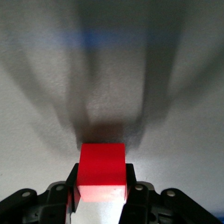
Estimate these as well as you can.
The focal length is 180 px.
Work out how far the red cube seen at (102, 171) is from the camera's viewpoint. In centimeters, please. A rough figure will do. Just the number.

13

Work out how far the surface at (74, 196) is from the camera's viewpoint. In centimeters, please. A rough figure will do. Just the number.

13

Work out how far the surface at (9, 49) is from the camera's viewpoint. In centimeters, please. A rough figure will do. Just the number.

8

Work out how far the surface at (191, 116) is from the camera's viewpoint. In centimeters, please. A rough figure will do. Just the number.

13

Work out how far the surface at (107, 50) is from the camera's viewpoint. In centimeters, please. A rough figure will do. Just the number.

9

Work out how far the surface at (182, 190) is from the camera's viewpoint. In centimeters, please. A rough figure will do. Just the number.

24

